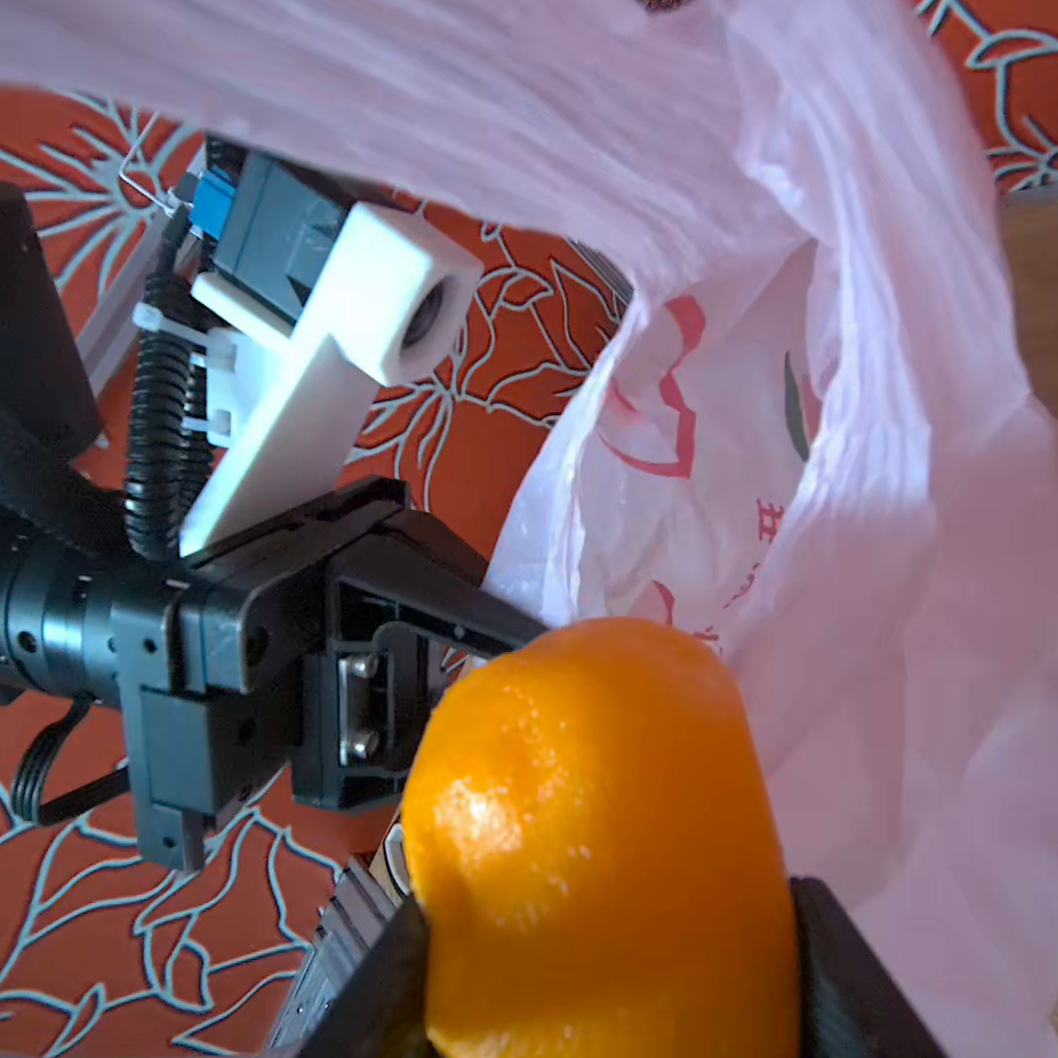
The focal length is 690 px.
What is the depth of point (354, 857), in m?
0.753
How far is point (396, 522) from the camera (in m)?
0.197
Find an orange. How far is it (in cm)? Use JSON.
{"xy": [592, 838], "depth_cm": 7.9}
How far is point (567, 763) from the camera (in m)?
0.082
